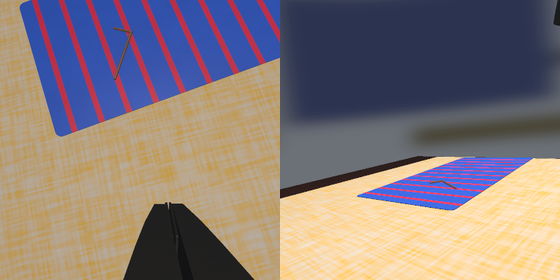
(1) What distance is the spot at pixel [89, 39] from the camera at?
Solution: 43.6 centimeters.
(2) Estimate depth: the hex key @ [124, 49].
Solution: Maybe 42.2 centimeters.
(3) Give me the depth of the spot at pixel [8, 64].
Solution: Estimated at 43.8 centimeters.
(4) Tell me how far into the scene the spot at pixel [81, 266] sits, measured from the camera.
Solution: The spot at pixel [81, 266] sits about 36.0 centimeters away.
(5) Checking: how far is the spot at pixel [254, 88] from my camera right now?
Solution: I'd say 39.6 centimeters.
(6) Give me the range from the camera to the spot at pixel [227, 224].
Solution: I'd say 35.6 centimeters.
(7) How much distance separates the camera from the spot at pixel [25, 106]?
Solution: Roughly 41.9 centimeters.
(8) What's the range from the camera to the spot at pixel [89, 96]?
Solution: Close to 41.3 centimeters.
